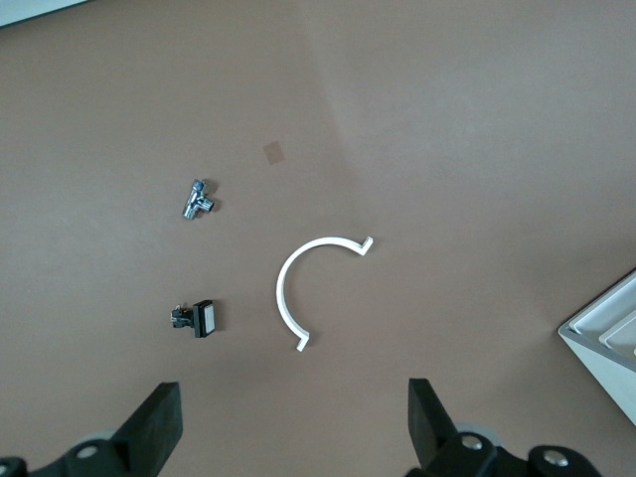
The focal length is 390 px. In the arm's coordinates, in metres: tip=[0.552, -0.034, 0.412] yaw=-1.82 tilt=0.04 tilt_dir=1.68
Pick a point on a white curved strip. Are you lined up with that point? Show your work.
White curved strip: at (361, 248)
Where the gripper would land: (325, 255)
Gap right in the picture ≈ 0.052 m
Gap up in the picture ≈ 0.011 m
Picture right, in the arm's axes = (cos(yaw), sin(yaw)) = (cos(-1.82), sin(-1.82)) = (-0.247, -0.969)
Picture up, in the arm's axes = (-sin(yaw), cos(yaw)) = (0.969, -0.247)
Move = gap right × picture right + gap up × picture up = 0.052 × (-0.247, -0.969) + 0.011 × (0.969, -0.247) = (-0.002, -0.053) m
Target = tip + move = (0.552, -0.034) + (-0.002, -0.053) = (0.550, -0.087) m
Length of the move = √((-0.002)² + (-0.053)²) = 0.053 m
Lined up (within 0.02 m)? 0.053 ≥ 0.02, so no
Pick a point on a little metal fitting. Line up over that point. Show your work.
Little metal fitting: at (197, 203)
Where the gripper would land: (325, 255)
Gap right in the picture ≈ -0.186 m
Gap up in the picture ≈ 0.083 m
Picture right, in the arm's axes = (cos(yaw), sin(yaw)) = (cos(-1.82), sin(-1.82)) = (-0.247, -0.969)
Picture up, in the arm's axes = (-sin(yaw), cos(yaw)) = (0.969, -0.247)
Move = gap right × picture right + gap up × picture up = -0.186 × (-0.247, -0.969) + 0.083 × (0.969, -0.247) = (0.126, 0.160) m
Target = tip + move = (0.552, -0.034) + (0.126, 0.160) = (0.678, 0.126) m
Length of the move = √(0.126² + 0.160²) = 0.204 m
Lined up before the move (within 0.02 m)? 0.204 ≥ 0.02, so no
